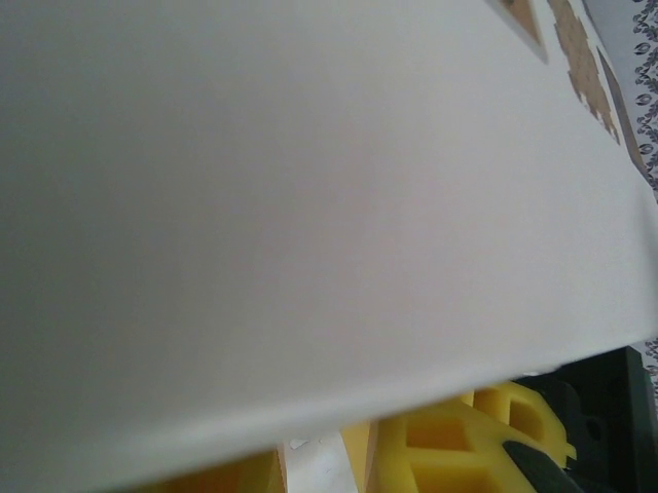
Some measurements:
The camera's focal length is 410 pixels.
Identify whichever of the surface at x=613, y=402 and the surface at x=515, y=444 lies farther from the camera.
The surface at x=613, y=402
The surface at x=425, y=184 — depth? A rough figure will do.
5 centimeters
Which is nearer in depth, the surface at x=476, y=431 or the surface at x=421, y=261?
The surface at x=421, y=261
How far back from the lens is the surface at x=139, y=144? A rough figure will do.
3 centimeters
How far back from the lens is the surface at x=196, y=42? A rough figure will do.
3 centimeters
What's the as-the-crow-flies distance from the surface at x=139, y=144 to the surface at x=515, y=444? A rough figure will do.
7 centimeters
